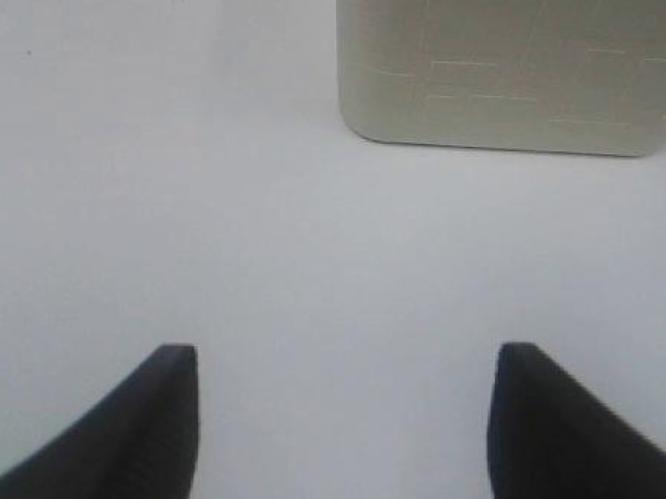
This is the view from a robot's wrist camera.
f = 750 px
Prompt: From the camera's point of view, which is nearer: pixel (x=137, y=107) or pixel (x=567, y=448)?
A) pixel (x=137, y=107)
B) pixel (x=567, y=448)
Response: B

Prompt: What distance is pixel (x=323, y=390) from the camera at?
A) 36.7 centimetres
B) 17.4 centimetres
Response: A

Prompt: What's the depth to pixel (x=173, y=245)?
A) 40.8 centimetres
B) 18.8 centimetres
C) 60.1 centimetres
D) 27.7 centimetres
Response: A

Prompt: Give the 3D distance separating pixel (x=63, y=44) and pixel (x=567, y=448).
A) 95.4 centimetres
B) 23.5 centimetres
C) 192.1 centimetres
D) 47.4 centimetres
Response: D

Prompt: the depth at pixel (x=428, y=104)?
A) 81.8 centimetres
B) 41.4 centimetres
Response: B

